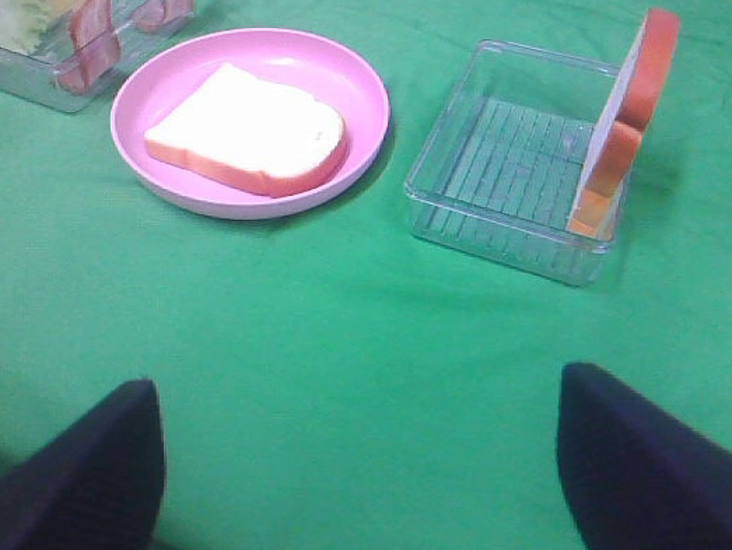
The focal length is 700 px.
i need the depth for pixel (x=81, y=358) 16.2 inches or so.
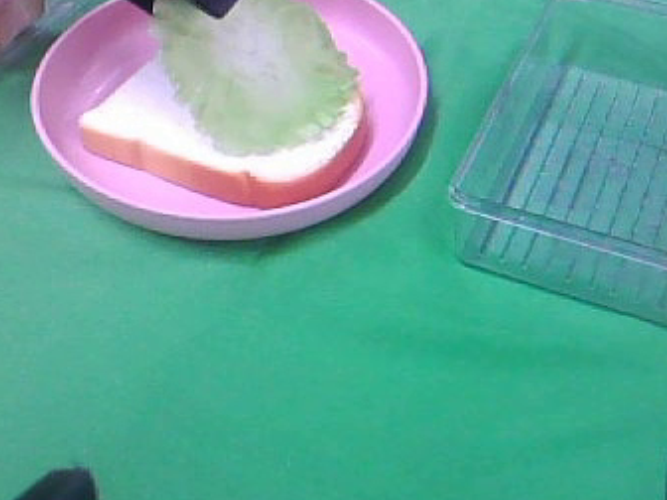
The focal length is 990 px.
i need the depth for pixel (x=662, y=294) 17.2 inches or so.
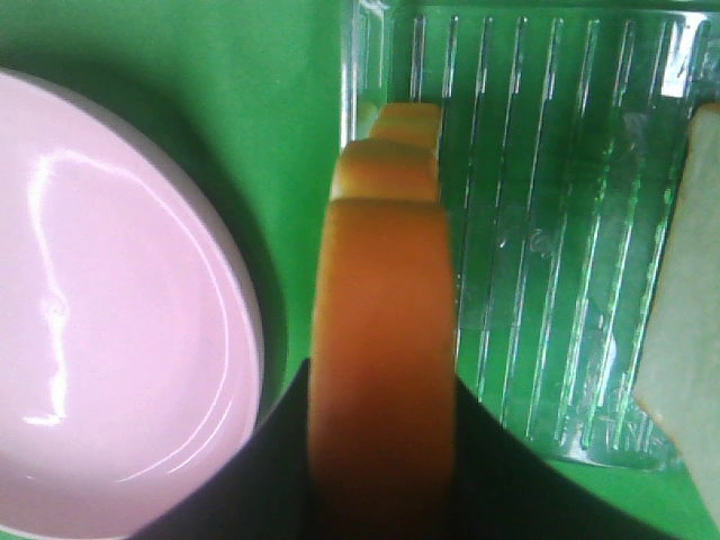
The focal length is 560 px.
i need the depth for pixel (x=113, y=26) 8.5 inches or so.
